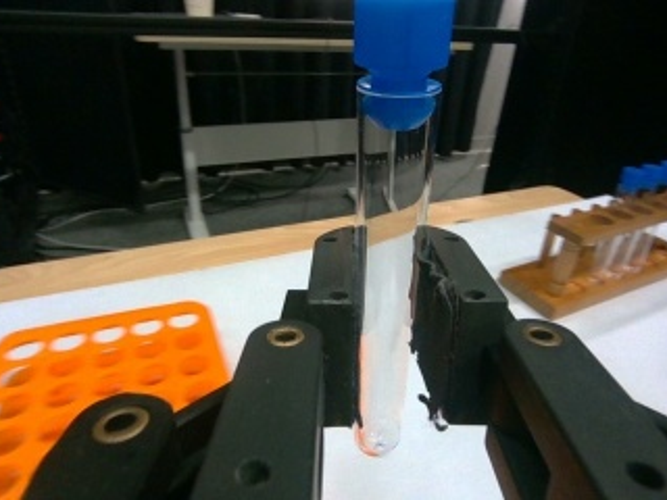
Query: The test tube near 388,259 is less than 20 cm from camera, true? Return a boolean.
Result: true
Query: How far does the camera sit from the spot at pixel 224,346? (in cm) Reply in plain English.
Result: Its depth is about 35 cm.
Query: What's the distance from my viewpoint to the spot at pixel 478,394? (in cm) Reply in plain English.
Result: Somewhere near 8 cm.
Query: i need the depth for the spot at pixel 474,96
(in cm) Reply in plain English.
Result: About 263 cm.
Query: I'd like to know which is nearer the camera: the spot at pixel 309,180 or the spot at pixel 372,398. Reply in plain English.
Result: The spot at pixel 372,398 sits closer.
Query: Distance between the test tube near 388,259 and the spot at pixel 336,396 please
(in cm) Reply in plain English.
Result: Roughly 3 cm.
Query: What's the range from the camera to the spot at pixel 171,305? (in cm) Reply in plain English.
Result: The spot at pixel 171,305 sits about 31 cm away.
Query: Estimate depth: the spot at pixel 336,396. (in cm) Reply in plain English.
Result: The spot at pixel 336,396 sits about 8 cm away.
